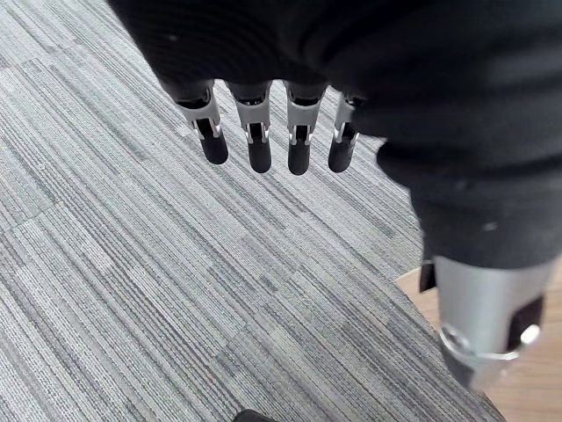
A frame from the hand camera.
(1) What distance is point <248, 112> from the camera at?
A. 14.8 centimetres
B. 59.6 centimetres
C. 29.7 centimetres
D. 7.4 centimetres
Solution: A.
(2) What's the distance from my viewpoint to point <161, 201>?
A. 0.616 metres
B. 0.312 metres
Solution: A.
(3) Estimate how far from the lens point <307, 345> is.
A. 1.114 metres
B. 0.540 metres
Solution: B.
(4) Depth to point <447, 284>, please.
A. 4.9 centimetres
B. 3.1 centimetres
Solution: A.
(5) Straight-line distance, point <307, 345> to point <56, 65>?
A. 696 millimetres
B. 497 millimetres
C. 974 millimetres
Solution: C.
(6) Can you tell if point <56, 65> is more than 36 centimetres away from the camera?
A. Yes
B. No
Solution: A.
